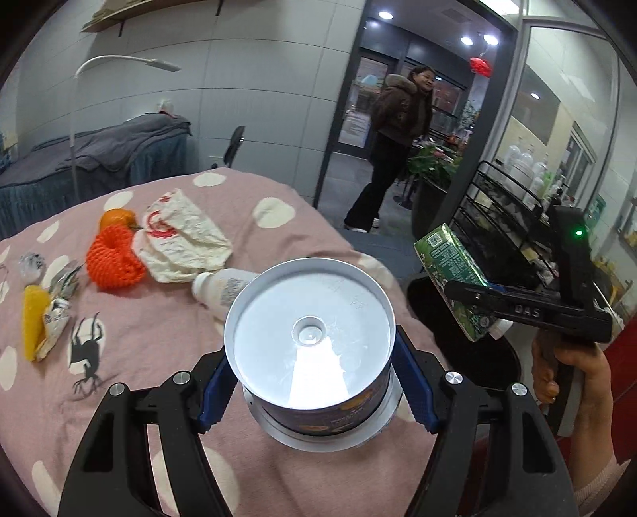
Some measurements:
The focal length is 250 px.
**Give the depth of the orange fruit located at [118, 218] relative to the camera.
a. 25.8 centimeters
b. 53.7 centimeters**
a. 25.8 centimeters

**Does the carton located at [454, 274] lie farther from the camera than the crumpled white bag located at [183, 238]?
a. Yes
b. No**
b. No

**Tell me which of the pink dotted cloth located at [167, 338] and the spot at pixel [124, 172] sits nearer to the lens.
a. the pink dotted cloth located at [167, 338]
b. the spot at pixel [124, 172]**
a. the pink dotted cloth located at [167, 338]

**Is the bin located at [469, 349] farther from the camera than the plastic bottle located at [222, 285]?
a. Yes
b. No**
a. Yes

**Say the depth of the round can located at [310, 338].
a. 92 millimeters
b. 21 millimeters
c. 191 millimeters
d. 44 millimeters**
a. 92 millimeters

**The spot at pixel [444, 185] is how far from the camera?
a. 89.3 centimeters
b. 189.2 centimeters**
b. 189.2 centimeters

